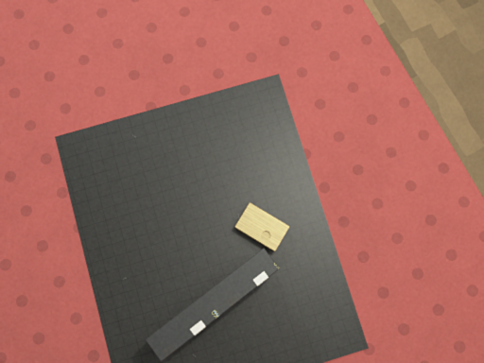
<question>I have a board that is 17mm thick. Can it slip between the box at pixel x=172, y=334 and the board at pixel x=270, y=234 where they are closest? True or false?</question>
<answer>False</answer>
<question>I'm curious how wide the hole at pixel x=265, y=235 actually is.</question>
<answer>13mm</answer>
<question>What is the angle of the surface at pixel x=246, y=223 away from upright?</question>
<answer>90 degrees</answer>
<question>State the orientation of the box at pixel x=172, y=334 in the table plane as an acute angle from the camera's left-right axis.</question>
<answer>38 degrees</answer>
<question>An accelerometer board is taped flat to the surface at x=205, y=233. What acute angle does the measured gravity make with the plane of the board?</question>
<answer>90 degrees</answer>
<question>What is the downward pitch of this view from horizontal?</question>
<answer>80 degrees</answer>
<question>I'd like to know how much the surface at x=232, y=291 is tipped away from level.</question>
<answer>0 degrees</answer>
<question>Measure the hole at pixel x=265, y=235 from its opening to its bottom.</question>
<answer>4mm</answer>
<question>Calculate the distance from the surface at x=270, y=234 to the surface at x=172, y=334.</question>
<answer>186mm</answer>
